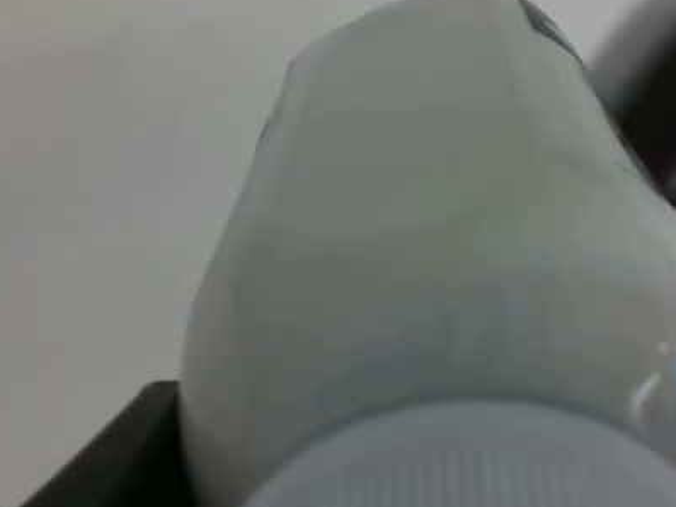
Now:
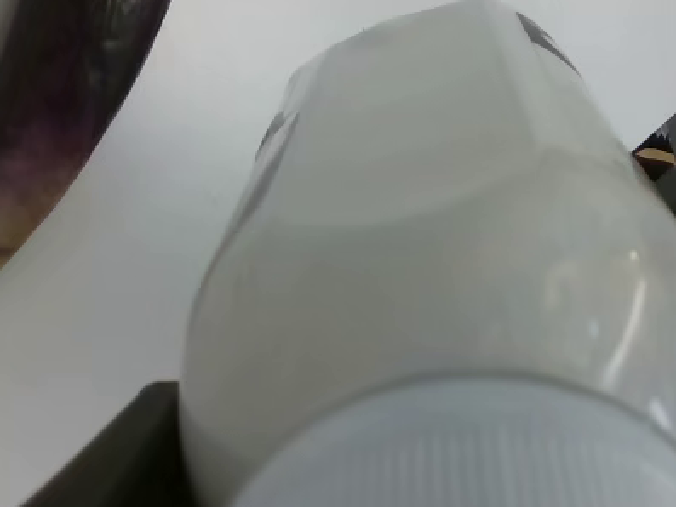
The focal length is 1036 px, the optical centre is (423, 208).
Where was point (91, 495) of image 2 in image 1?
on the gripper
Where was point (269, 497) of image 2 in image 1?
on the gripper
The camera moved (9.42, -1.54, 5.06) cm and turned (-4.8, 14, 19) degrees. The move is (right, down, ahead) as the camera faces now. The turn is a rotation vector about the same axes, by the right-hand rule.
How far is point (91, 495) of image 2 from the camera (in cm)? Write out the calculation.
In image 1: it moves with the camera, so can't triangulate
Depth by eye ≈ 8.3 cm
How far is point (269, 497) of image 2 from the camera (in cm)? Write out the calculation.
In image 1: it moves with the camera, so can't triangulate
Depth by eye ≈ 8.0 cm
